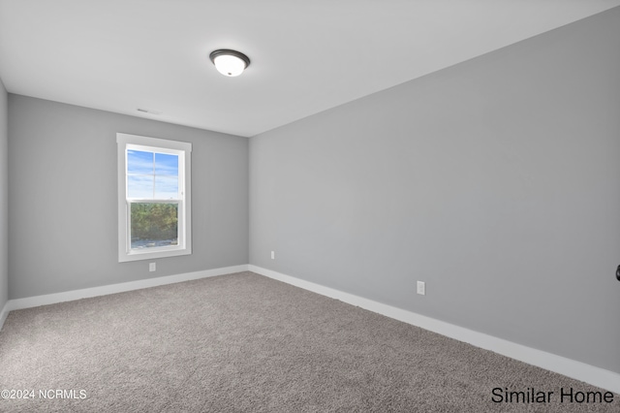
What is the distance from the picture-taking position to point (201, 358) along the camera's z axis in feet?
7.85

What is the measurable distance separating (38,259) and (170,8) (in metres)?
3.42

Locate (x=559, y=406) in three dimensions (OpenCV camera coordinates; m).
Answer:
(1.49, 1.19, 1.82)

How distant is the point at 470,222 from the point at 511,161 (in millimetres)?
586

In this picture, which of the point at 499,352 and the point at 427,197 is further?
the point at 427,197

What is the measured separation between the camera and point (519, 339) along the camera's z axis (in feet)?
7.72

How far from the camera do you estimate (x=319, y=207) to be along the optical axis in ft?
13.6

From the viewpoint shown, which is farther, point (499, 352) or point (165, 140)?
point (165, 140)

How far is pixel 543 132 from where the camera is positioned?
2.23m

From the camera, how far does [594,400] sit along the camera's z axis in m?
1.87

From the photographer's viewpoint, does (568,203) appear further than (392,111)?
No

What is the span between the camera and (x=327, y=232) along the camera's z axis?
402 cm

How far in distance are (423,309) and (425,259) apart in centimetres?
50

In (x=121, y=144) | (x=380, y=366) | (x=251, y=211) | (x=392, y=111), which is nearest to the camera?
(x=380, y=366)

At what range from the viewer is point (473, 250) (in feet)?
8.61

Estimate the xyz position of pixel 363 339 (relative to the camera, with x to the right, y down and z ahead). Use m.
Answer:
(0.48, 1.19, 2.72)

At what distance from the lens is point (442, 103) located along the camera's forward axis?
284 cm

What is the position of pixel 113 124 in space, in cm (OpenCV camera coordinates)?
(-264, -110, 411)

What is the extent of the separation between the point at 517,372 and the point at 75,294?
15.5 feet

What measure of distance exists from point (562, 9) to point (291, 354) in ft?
10.1

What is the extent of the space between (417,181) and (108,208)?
3.90 meters

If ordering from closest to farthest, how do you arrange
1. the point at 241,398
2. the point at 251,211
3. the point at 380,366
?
1. the point at 241,398
2. the point at 380,366
3. the point at 251,211

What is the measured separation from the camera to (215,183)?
5141mm
